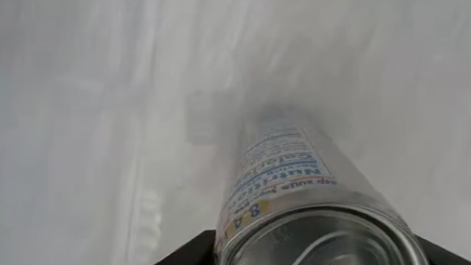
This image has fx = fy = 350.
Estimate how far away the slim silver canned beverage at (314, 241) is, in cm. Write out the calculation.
True span ≈ 4.5 cm
Endpoints: (218, 238), (418, 246)
Span in pixels = √((418 − 218)² + (246 − 238)²) = 200 px
Depth = focal length × true span ÷ span in pixels = 350 × 4.5 ÷ 200 = 7.9 cm
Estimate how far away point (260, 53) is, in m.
0.185
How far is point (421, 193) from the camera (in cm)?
21.3
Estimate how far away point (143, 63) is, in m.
0.186
